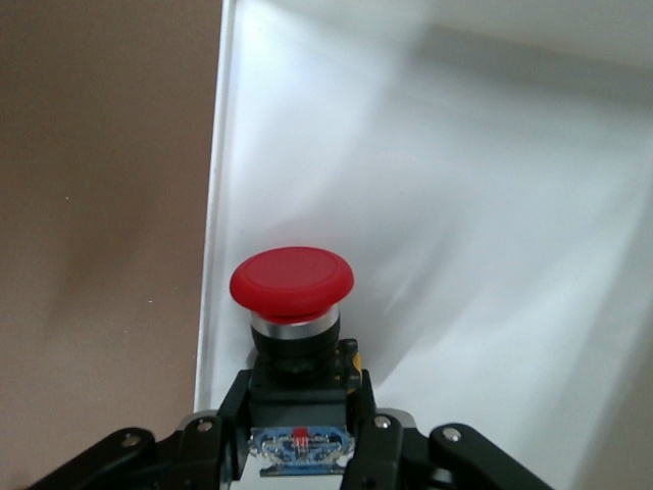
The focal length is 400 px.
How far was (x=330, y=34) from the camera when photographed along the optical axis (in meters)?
0.140

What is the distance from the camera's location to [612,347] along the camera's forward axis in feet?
0.577

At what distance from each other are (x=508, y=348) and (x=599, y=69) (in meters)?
0.115

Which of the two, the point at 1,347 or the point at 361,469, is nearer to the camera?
the point at 361,469

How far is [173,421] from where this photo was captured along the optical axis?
353mm

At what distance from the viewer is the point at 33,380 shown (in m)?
0.330

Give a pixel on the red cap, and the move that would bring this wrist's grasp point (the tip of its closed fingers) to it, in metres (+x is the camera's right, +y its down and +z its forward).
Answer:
[293,284], offset (0.000, -0.048, -0.039)

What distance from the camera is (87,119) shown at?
0.265 m

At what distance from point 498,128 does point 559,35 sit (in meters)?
0.048

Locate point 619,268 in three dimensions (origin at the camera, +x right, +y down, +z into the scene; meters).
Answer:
(0.122, 0.009, 0.164)

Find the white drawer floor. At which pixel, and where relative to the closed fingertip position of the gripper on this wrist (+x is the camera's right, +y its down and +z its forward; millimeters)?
[490, 235], offset (69, -64, -21)

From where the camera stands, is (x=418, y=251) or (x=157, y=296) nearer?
(x=418, y=251)

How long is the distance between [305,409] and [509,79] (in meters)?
0.143

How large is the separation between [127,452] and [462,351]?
0.127 metres

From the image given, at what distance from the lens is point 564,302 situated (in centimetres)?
16.1

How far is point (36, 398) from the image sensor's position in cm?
33.7

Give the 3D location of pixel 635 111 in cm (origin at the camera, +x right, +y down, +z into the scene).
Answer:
(11.7, -5.2, 15.0)

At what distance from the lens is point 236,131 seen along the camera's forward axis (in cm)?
12.6

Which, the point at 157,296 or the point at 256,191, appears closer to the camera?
the point at 256,191
